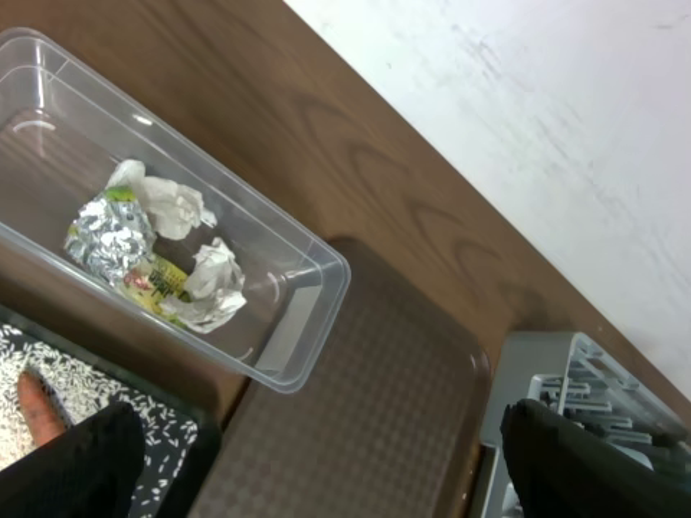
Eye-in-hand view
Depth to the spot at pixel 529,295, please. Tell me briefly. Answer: The range from the camera to the spot at pixel 529,295 is 73.2 cm.
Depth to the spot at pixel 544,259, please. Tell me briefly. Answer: The range from the camera to the spot at pixel 544,259 is 77.3 cm.
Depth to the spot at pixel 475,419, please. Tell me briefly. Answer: The range from the camera to the spot at pixel 475,419 is 61.9 cm.
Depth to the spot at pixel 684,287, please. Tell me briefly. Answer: The range from the camera to the spot at pixel 684,287 is 70.6 cm.
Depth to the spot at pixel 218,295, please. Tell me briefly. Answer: The range from the camera to the spot at pixel 218,295 is 41.6 cm.
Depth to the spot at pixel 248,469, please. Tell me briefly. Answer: The range from the camera to the spot at pixel 248,469 is 43.8 cm.
